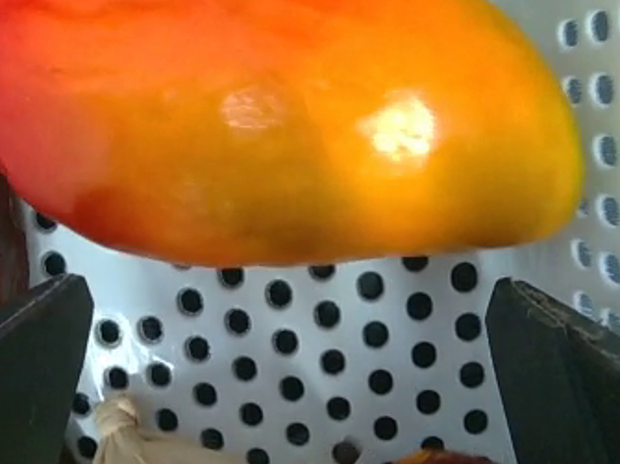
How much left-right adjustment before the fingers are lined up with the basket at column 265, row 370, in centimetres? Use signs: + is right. -0.5
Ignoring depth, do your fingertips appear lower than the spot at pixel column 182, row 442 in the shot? no
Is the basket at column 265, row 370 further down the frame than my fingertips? yes
